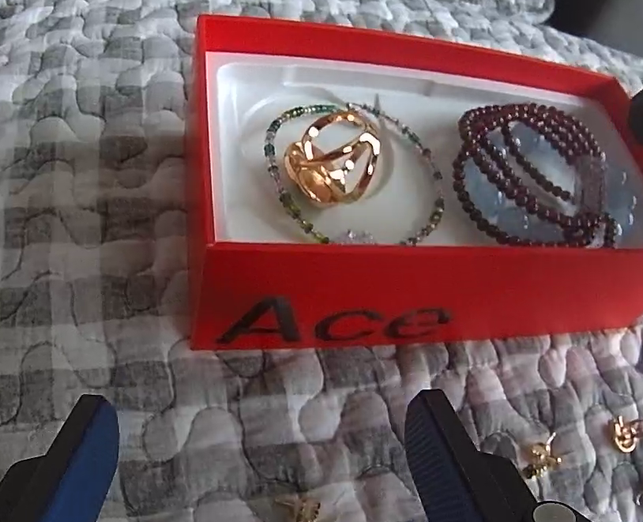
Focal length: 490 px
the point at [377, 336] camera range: 18.4 cm.
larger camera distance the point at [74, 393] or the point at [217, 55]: The point at [217, 55].
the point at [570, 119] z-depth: 21.2 cm.
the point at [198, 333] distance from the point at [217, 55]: 9.2 cm.
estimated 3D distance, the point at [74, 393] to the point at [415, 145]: 13.5 cm.
